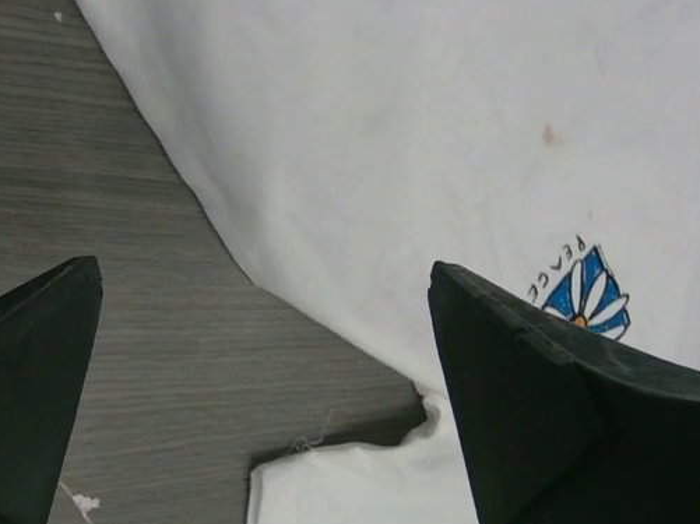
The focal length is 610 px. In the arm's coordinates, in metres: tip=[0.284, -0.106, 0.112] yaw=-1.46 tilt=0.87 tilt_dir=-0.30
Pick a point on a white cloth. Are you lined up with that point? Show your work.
White cloth: at (506, 69)
Spot straight below the gripper: (156, 225)
Offset right in the image ≈ 0.176 m
Offset up in the image ≈ 0.069 m
Image right, in the arm's axes = (cos(yaw), sin(yaw)) = (cos(-1.46), sin(-1.46)) = (0.111, -0.994)
Image up, in the arm's axes = (-sin(yaw), cos(yaw)) = (0.994, 0.111)
Move = offset right × image right + offset up × image up = 0.176 × (0.111, -0.994) + 0.069 × (0.994, 0.111) = (0.088, -0.167) m
Goal = tip + move = (0.284, -0.106) + (0.088, -0.167) = (0.372, -0.273) m
Length of the move = √(0.088² + (-0.167)²) = 0.189 m
Lined up (within 0.02 m)? 0.189 ≥ 0.02, so no
